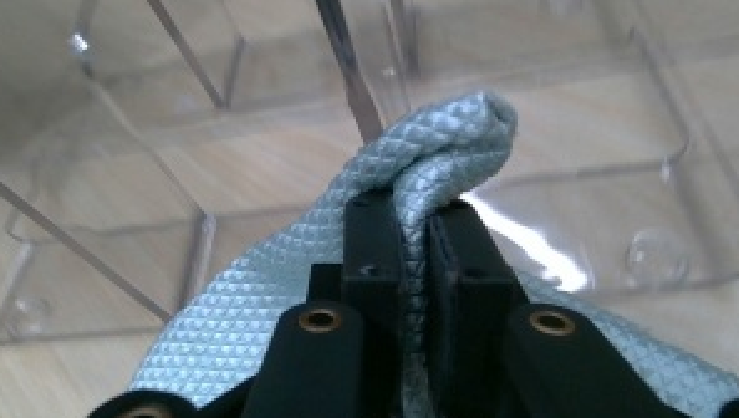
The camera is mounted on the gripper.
[request] From the camera, how far is the pinched cloth near (446, 140)? No need to be exact. Tell me briefly.
[reply] 96 mm.
[request] Distance of the point at (140, 182) relative to the pinched cloth near (446, 140)? No need to be exact. Tell me briefly.
[reply] Straight line: 162 mm.
[request] Say how far the point at (715, 110) is from the point at (690, 279). No need to be exact. Tell me briefly.
[reply] roughly 65 mm
[request] The point at (715, 110) nearer to the lens than the point at (6, 190)? Reply YES or NO.
[reply] YES
[request] From the camera, how far is the point at (600, 342)? No need to be exact. Tell me briefly.
[reply] 65 mm.
